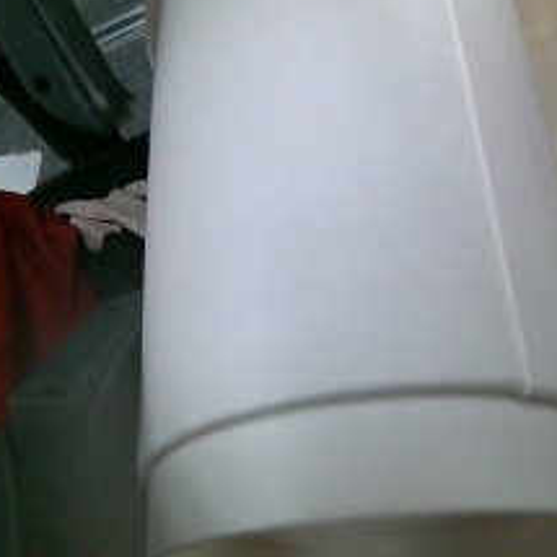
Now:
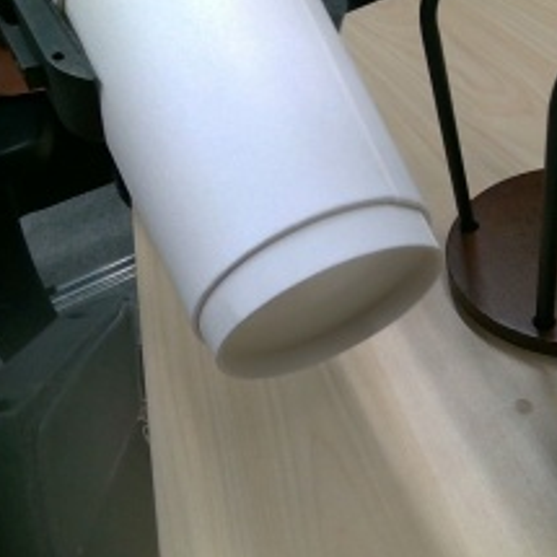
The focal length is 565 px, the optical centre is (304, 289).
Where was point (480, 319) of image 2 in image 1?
out of view
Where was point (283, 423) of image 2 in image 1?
hidden
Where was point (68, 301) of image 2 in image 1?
[102, 49]
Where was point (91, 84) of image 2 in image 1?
moved
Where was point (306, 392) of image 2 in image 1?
hidden
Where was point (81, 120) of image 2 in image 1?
moved
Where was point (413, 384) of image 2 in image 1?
hidden
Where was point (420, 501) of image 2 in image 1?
hidden
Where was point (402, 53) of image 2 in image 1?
out of view
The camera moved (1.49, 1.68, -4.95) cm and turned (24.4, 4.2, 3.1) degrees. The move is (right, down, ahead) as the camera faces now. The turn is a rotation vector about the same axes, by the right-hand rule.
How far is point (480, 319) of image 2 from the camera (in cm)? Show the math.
In image 1: out of view, so can't triangulate
Estimated depth ≈ 23.9 cm
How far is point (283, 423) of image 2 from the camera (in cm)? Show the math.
In image 1: hidden, so can't triangulate
Estimated depth ≈ 23.8 cm
